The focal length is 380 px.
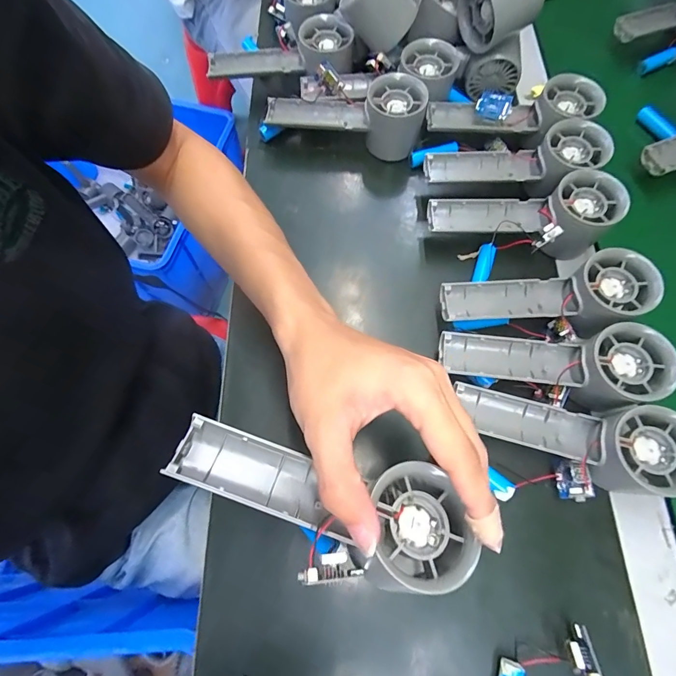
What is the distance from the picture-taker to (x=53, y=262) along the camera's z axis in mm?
311

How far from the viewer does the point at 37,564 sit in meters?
0.355

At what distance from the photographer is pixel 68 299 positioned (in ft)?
1.059

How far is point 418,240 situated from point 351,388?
23.7 cm

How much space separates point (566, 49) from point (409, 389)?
66.1 cm

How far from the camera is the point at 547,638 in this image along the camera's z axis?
0.258 meters

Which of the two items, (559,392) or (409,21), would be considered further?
(409,21)

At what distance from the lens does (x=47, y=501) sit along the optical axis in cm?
30.6

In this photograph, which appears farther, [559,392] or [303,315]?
[559,392]

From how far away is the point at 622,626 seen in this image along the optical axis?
0.857 ft

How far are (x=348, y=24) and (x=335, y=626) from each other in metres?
0.535

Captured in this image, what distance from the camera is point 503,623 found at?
10.29 inches

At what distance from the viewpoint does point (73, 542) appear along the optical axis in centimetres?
34.6

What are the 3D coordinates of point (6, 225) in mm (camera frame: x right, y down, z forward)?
(-195, -66, 223)

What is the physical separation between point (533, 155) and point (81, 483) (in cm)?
50.5

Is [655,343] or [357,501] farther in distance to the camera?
[655,343]

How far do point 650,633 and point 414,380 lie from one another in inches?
10.37

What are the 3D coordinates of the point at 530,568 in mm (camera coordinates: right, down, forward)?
(140, 168, 277)

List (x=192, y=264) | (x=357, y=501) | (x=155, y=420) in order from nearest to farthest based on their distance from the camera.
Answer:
(x=357, y=501)
(x=155, y=420)
(x=192, y=264)

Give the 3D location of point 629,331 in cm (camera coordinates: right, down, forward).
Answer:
(21.5, -0.4, 27.9)

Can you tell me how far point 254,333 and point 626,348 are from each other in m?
0.298

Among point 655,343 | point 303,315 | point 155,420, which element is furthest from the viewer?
point 155,420

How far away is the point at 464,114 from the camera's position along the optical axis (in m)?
0.375
